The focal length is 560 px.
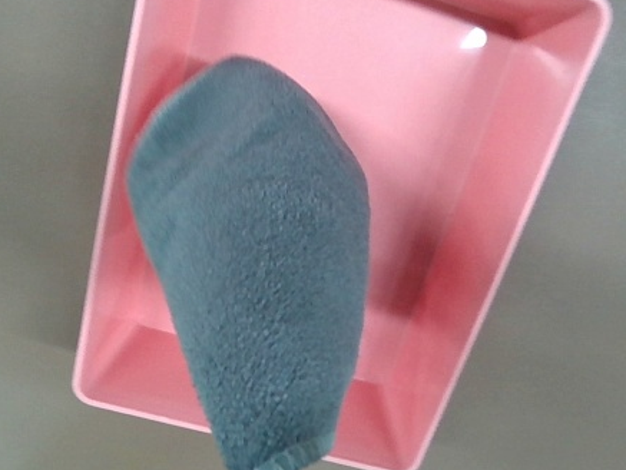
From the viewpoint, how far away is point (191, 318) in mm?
151

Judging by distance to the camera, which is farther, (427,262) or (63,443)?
(63,443)

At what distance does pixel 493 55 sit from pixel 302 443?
0.346m

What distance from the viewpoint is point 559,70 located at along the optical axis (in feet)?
1.081

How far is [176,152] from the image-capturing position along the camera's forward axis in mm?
214

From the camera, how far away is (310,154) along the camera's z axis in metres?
0.190

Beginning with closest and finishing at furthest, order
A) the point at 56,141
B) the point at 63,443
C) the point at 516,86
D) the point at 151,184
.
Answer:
the point at 151,184 < the point at 516,86 < the point at 56,141 < the point at 63,443

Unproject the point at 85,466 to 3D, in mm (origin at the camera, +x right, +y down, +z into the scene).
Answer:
(-211, 214, 501)

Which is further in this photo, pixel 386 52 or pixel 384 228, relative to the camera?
pixel 384 228

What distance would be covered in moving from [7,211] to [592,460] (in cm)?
55.1

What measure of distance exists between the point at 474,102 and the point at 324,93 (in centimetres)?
10.9

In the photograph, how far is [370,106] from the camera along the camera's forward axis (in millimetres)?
405

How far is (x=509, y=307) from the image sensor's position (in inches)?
17.93

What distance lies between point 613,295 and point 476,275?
16.8cm

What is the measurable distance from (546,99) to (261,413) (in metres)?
0.285

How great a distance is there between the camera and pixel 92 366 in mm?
372

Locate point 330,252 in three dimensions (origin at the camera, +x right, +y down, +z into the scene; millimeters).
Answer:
(5, 5, 163)

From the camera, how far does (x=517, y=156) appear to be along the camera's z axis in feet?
1.150

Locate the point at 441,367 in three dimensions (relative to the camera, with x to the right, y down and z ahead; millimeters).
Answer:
(88, 91, 377)

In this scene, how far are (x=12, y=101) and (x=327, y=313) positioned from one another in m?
0.356

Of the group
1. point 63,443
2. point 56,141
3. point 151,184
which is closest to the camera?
point 151,184

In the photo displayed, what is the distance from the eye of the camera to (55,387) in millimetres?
475

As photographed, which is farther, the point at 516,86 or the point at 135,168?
the point at 516,86
